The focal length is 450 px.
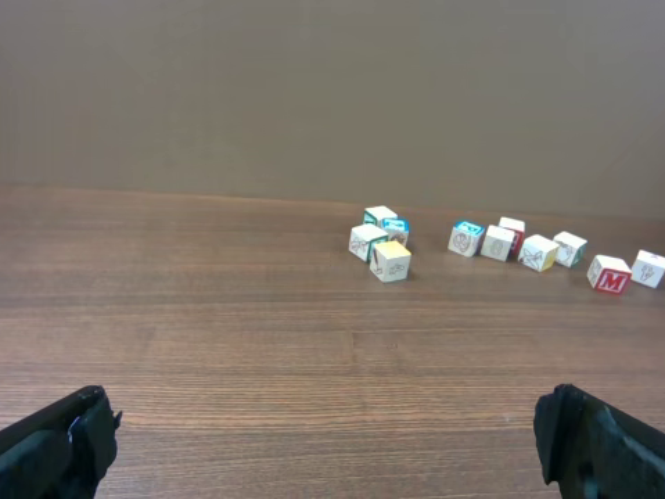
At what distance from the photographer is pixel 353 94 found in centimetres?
57.3

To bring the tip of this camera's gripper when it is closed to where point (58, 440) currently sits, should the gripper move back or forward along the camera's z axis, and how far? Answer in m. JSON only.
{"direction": "back", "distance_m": 0.018}

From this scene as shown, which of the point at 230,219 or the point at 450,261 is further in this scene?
the point at 230,219

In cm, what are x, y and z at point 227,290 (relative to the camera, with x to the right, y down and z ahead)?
(-10.0, 3.9, 43.1)

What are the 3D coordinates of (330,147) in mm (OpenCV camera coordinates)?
(-3, -137, 605)

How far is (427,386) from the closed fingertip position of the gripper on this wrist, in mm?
273

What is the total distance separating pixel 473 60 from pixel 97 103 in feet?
1.544

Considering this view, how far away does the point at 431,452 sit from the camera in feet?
0.968

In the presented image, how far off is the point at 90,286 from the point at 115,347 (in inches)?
3.70

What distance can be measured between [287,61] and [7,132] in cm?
36.1

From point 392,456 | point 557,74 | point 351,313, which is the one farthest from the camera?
point 557,74

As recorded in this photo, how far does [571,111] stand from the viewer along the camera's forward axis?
613mm

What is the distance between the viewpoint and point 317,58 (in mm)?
548

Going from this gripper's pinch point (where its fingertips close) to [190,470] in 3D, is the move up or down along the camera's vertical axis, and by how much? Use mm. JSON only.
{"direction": "down", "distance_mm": 98}

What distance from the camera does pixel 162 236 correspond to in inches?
20.06

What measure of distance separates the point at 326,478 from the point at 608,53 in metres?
0.617

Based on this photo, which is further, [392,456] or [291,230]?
[291,230]

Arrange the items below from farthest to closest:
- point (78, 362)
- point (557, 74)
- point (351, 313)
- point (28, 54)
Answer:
point (557, 74) > point (28, 54) > point (351, 313) > point (78, 362)

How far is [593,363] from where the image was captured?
39.0 cm

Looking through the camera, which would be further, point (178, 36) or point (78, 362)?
point (178, 36)

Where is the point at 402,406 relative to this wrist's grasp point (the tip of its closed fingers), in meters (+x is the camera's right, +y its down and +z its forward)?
(0.052, 0.081, 0.232)

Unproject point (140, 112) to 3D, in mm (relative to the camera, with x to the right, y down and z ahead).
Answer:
(-240, -171, 560)

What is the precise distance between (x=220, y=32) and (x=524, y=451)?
518 mm

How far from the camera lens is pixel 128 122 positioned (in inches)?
22.21

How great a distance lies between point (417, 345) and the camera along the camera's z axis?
38.8 cm

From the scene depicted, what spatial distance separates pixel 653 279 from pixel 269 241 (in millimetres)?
446

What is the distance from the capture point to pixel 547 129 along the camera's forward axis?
624mm
